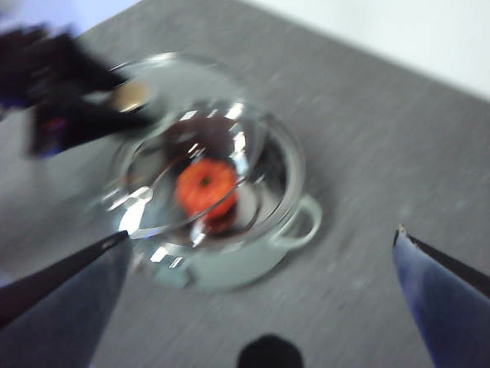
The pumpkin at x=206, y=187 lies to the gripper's left.
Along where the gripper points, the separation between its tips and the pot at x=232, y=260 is twenty-three centimetres.
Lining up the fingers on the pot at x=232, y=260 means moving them three centimetres left and seventeen centimetres down.
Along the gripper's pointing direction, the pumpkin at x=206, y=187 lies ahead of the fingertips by thirty-two centimetres.
